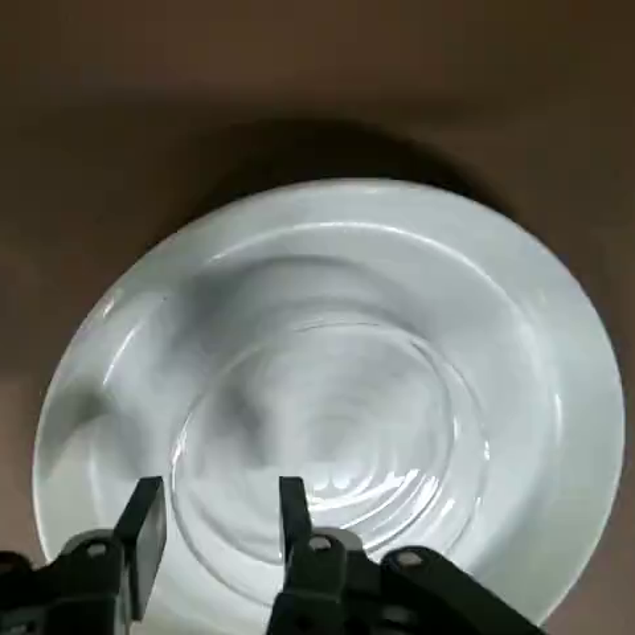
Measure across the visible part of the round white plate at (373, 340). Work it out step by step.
Real span ≈ 17.8 cm
Edges: (41, 417), (621, 393)
Apparent span = sqrt((621 - 41)^2 + (417 - 393)^2) = 580 px
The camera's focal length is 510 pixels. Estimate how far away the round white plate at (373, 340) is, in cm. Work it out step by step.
Distance from the camera = focal length * real span / apparent span = 510 * 17.8 / 580 = 15.7 cm
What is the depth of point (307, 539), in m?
0.110
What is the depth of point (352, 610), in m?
0.091
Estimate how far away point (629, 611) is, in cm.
20.9
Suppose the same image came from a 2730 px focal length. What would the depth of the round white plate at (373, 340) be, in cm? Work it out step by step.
Distance from the camera = focal length * real span / apparent span = 2730 * 17.8 / 580 = 83.8 cm
